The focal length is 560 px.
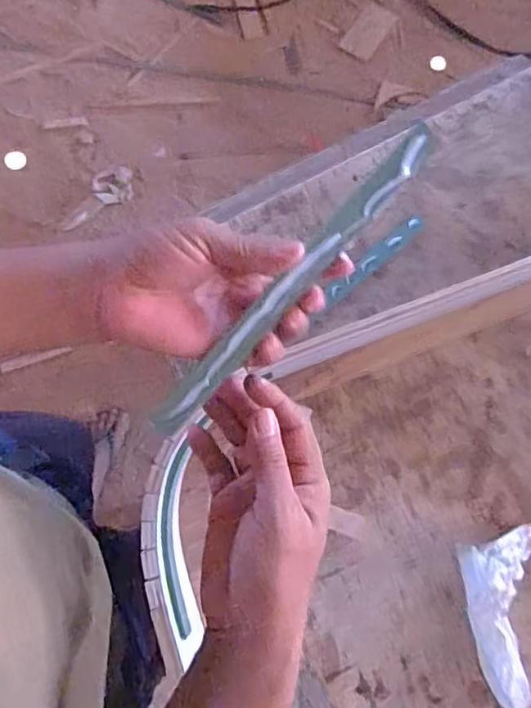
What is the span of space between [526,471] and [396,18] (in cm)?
137.9

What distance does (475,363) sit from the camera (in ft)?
1.887

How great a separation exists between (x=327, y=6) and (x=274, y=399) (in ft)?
4.965

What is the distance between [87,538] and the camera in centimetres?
43.4

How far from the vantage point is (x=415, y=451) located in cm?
57.3

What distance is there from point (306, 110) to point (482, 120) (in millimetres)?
1001

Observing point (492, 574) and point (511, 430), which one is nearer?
point (492, 574)

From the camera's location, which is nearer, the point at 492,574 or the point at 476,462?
the point at 492,574

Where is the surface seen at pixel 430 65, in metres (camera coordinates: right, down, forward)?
(0.452, -0.787, 1.412)

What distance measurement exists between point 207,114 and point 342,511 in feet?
4.267

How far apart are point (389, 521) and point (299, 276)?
319 mm

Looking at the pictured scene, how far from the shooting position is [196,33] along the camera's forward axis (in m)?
1.504

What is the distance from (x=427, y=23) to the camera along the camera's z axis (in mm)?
1428

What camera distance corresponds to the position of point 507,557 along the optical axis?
1.676 feet

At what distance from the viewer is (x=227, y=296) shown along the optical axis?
1.214 ft

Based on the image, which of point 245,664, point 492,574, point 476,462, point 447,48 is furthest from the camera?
point 447,48

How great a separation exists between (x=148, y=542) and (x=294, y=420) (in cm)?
18.5

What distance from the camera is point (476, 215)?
0.601 metres

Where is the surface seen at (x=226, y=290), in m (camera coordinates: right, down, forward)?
(-0.026, -0.043, 0.369)

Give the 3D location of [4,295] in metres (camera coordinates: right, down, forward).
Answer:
(-0.155, -0.037, 0.338)

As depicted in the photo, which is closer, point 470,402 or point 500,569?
point 500,569

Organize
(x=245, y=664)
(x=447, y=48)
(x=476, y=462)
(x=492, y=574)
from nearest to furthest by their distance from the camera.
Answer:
(x=245, y=664)
(x=492, y=574)
(x=476, y=462)
(x=447, y=48)

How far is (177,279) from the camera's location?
0.336 metres
